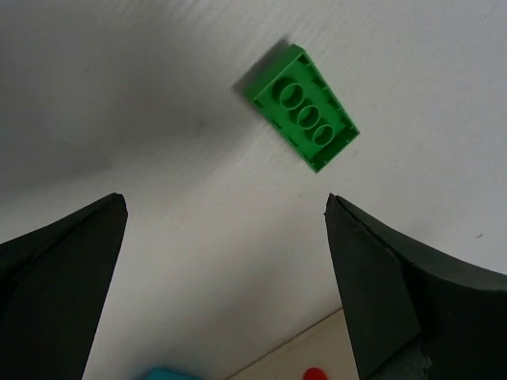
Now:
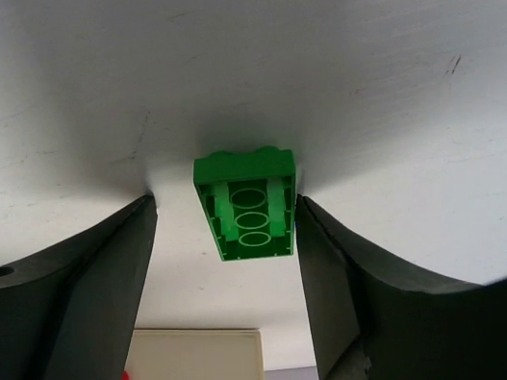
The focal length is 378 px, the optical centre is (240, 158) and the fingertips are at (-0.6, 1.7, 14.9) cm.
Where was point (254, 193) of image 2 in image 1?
[293, 88]
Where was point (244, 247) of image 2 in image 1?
[322, 149]
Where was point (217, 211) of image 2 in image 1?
[280, 121]
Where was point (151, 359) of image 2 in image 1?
[337, 347]
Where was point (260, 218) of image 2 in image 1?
[313, 111]
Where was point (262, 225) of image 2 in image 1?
[319, 117]
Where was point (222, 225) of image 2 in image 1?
[289, 135]
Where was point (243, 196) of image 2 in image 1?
[288, 96]
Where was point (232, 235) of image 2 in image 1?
[305, 141]
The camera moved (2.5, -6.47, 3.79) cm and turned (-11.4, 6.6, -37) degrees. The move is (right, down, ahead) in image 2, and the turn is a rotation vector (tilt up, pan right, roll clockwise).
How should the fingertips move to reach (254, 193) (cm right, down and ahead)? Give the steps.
In image 1: (293, 88)
Lens distortion: small
Corrected for the turn = (293, 88) rotated by (11.4, -6.6, 37) degrees = (310, 48)
Parallax in y = 48 - 193 = -145 px
Pixels from centre = 48 - 158 = -110 px
Depth = (focal length * move down - pixels from centre * move ahead) / parallax = (378 * (-6.47) - (-110) * 3.79) / (-145) = (-2445.66 - (-416.9)) / (-145) = -2028.76 / (-145) = 14.0 cm
Right of the camera = (x - centre x) * depth / focal length = (254 - 240) * 14.0 / 378 = 0.5 cm
Down from the camera = (y - centre y) * depth / focal length = (193 - 158) * 14.0 / 378 = 1.3 cm
Offset = (right, down, depth) - fingertips = (0.5, 1.3, 14.0) - (-0.6, 1.7, 14.9) = (1.1, -0.4, -0.9) cm
If I closed now, would that point be between the fingertips? yes
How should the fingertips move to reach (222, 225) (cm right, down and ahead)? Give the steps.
In image 1: (289, 135)
Lens distortion: small
Corrected for the turn = (289, 135) rotated by (11.4, -6.6, 37) degrees = (276, 85)
Parallax in y = 85 - 225 = -140 px
Pixels from centre = 85 - 158 = -73 px
Depth = (focal length * move down - pixels from centre * move ahead) / parallax = (378 * (-6.47) - (-73) * 3.79) / (-140) = (-2445.66 - (-276.67)) / (-140) = -2168.99 / (-140) = 15.5 cm
Right of the camera = (x - centre x) * depth / focal length = (222 - 240) * 15.5 / 378 = -0.7 cm
Down from the camera = (y - centre y) * depth / focal length = (225 - 158) * 15.5 / 378 = 2.7 cm
Offset = (right, down, depth) - fingertips = (-0.7, 2.7, 15.5) - (-0.6, 1.7, 14.9) = (-0.1, 1.0, 0.6) cm
If I closed now, would that point be between the fingertips? maybe
